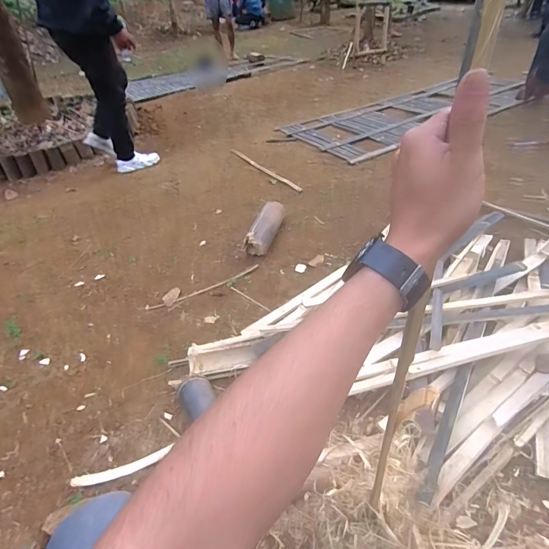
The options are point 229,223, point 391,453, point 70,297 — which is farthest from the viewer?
point 229,223

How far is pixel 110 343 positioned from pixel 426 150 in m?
1.226

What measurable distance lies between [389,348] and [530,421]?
36.4 centimetres

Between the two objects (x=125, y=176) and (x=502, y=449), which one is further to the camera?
(x=125, y=176)

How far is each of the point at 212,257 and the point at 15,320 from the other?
0.762 meters

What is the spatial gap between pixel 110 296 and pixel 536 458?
1402mm

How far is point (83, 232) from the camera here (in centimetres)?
187.1

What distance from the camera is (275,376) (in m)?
0.230

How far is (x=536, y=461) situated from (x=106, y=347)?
1.221 m

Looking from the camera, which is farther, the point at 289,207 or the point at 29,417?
the point at 289,207

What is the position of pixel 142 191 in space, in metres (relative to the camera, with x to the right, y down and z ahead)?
(-0.788, -0.499, 2.216)

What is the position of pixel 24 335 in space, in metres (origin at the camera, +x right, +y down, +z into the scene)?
(-0.864, 0.211, 1.279)

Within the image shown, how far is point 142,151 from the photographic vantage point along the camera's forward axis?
255.4 centimetres

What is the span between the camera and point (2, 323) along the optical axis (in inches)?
53.16

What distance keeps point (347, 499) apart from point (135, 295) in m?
1.031

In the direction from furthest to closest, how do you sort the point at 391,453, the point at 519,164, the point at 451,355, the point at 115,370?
the point at 519,164, the point at 115,370, the point at 451,355, the point at 391,453

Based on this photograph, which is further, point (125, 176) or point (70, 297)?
point (125, 176)

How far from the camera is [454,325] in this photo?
43.11 inches

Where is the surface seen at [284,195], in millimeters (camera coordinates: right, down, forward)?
(53, -415, 1949)

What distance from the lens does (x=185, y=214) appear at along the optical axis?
6.200ft

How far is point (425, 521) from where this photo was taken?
2.337 feet

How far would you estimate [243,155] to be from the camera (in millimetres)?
2458

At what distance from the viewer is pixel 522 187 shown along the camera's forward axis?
184.7 centimetres
